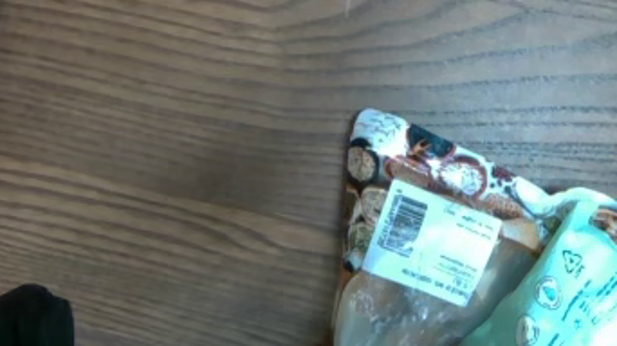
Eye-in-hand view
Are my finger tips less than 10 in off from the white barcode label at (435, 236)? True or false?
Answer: true
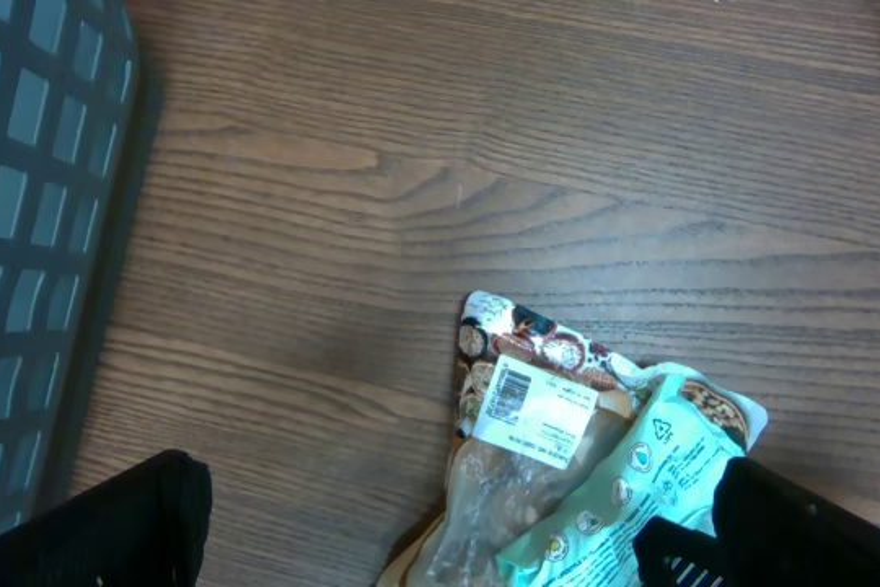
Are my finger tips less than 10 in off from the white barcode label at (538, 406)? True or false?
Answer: true
